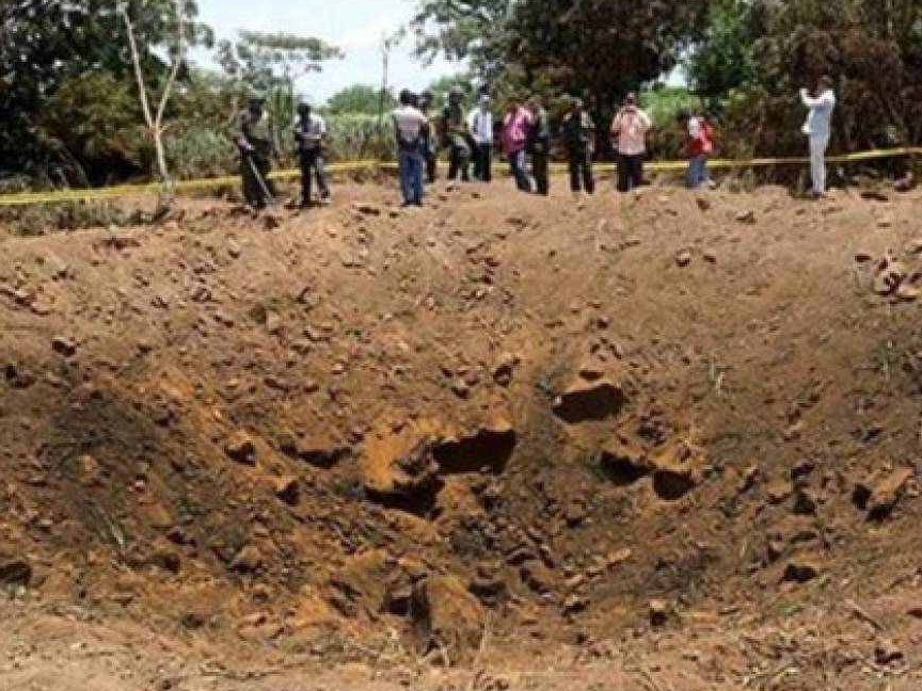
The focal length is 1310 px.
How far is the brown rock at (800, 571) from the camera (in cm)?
795.3
